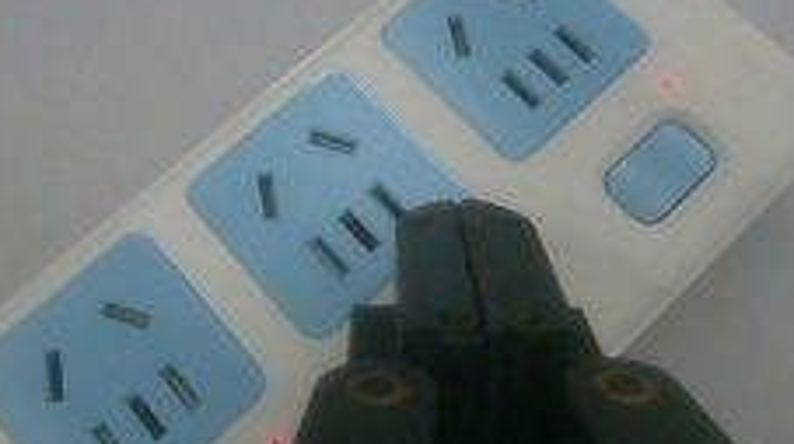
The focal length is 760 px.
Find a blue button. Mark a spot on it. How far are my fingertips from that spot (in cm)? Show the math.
Where the fingertips would meet: at (450, 257), depth ≈ 11.2 cm
Blue button: at (659, 169), depth ≈ 12.1 cm
Forward = object depth - fingertip depth = 12.1 - 11.2 = 0.9 cm
Right of the fingertips ≈ 3.4 cm
Down from the fingertips ≈ -1.3 cm
Straight-line distance = √(forward² + right² + down²) = √(0.9² + 3.4² + (-1.3)²) = 3.7 cm
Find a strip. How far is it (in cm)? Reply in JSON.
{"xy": [176, 302], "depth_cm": 11.6}
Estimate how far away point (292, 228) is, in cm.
11.9
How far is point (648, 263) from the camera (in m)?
0.117
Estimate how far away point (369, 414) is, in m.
0.068
